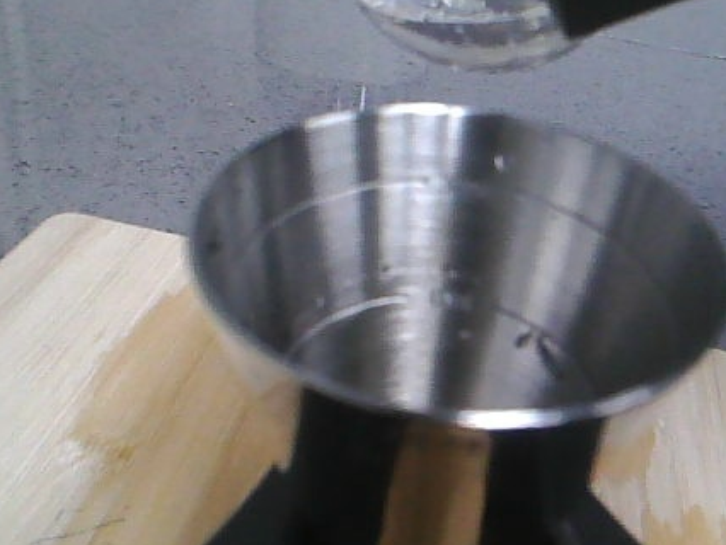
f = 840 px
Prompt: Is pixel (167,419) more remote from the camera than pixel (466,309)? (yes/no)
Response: yes

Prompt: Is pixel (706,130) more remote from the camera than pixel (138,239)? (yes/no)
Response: yes

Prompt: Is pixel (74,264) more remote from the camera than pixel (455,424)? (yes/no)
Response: yes

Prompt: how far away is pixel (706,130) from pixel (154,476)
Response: 41.1 centimeters

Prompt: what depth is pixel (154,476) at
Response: 21.9 centimeters

